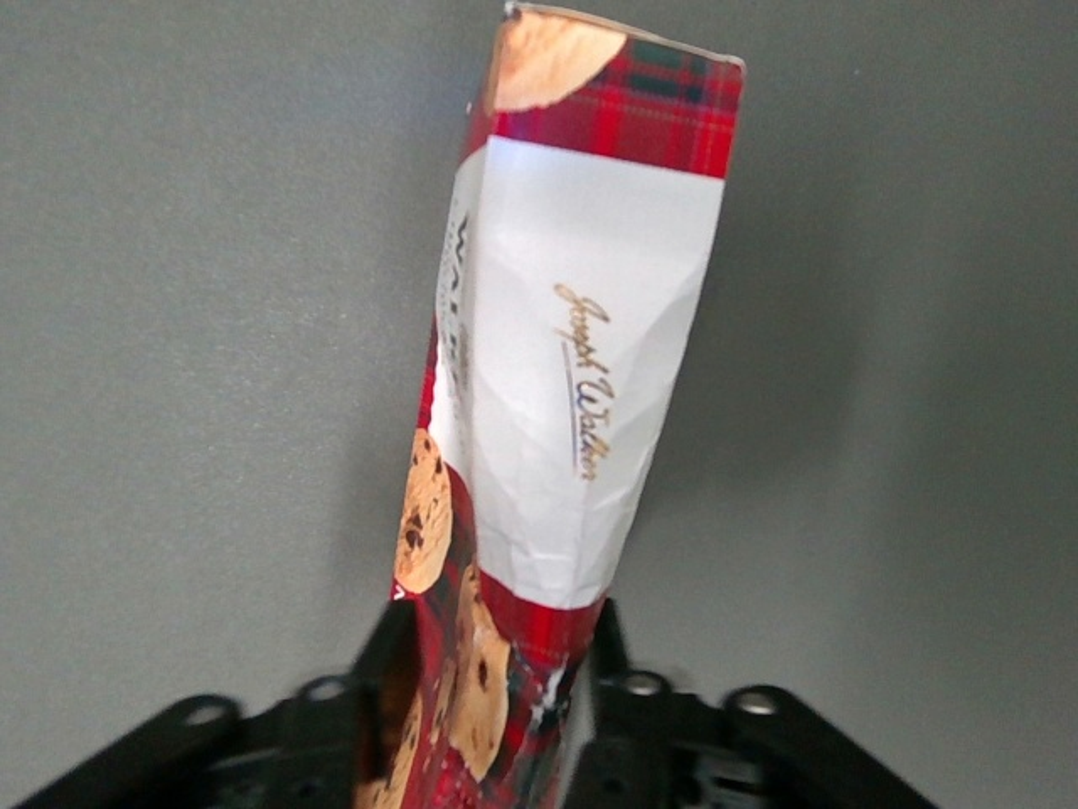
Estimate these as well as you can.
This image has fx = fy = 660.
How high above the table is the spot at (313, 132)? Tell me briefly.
Measured up from the table, the spot at (313, 132) is at 0.0 cm.

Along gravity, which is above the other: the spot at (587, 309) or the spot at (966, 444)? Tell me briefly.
Of the spot at (587, 309) and the spot at (966, 444), the spot at (587, 309) is higher.

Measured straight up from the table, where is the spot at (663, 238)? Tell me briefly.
Measured up from the table, the spot at (663, 238) is at 7.9 cm.

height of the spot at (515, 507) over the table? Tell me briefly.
Measured up from the table, the spot at (515, 507) is at 7.8 cm.

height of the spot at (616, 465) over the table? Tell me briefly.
The spot at (616, 465) is 8.0 cm above the table.

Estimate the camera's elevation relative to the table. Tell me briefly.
The camera is 18.7 cm above the table.

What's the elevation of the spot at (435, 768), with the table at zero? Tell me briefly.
The spot at (435, 768) is 6.9 cm above the table.

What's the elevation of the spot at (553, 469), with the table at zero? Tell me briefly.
The spot at (553, 469) is 8.0 cm above the table.

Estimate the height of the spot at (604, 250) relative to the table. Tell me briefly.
Relative to the table, the height of the spot at (604, 250) is 7.9 cm.

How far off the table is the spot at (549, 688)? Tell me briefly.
Relative to the table, the height of the spot at (549, 688) is 7.9 cm.

